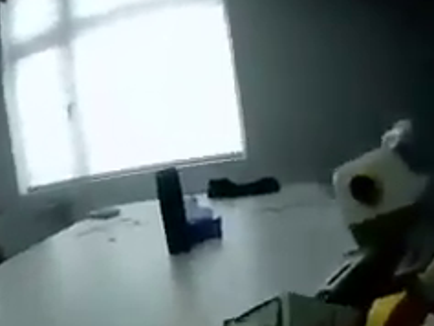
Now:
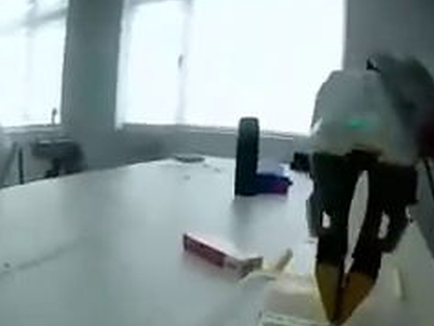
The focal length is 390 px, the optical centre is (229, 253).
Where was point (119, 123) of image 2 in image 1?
[24, 189]
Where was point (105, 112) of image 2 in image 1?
[6, 181]
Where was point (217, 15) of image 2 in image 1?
[98, 55]
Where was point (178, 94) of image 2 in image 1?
[75, 144]
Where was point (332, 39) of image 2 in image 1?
[219, 53]
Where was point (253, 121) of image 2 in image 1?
[172, 172]
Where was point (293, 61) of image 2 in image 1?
[185, 85]
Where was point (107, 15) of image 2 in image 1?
out of view
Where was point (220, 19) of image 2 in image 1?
[102, 58]
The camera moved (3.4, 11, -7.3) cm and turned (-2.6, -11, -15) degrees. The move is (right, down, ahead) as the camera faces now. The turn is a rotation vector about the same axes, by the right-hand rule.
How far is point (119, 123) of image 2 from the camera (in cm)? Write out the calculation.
In image 1: (24, 189)
Lens distortion: too large to triangulate
Estimated depth ≈ 293.4 cm
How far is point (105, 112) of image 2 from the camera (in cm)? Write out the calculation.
In image 1: (6, 181)
Lens distortion: too large to triangulate
Estimated depth ≈ 292.7 cm
